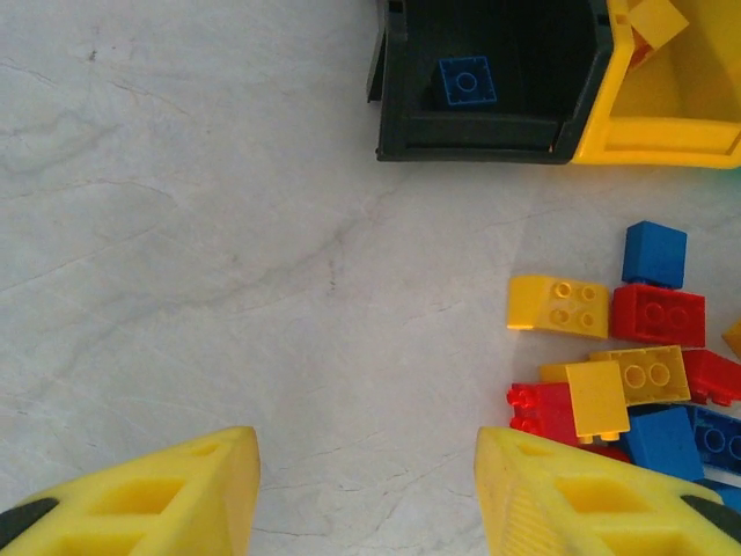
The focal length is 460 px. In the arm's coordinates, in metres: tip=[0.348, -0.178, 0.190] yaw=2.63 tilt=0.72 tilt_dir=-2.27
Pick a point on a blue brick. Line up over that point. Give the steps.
Blue brick: at (466, 82)
Going straight down, the gripper lands at: (317, 415)
Gap right in the image ≈ 0.088 m
Gap up in the image ≈ 0.203 m
Image right, in the arm's axes = (cos(yaw), sin(yaw)) = (cos(2.63), sin(2.63)) = (-0.872, 0.490)
Image up, in the arm's axes = (-sin(yaw), cos(yaw)) = (-0.490, -0.872)
Move = gap right × image right + gap up × image up = 0.088 × (-0.872, 0.490) + 0.203 × (-0.490, -0.872) = (-0.176, -0.134) m
Target = tip + move = (0.348, -0.178) + (-0.176, -0.134) = (0.172, -0.312) m
Distance to move = √((-0.176)² + (-0.134)²) = 0.221 m
Lined up before the move (within 0.02 m)? 0.221 ≥ 0.02, so no
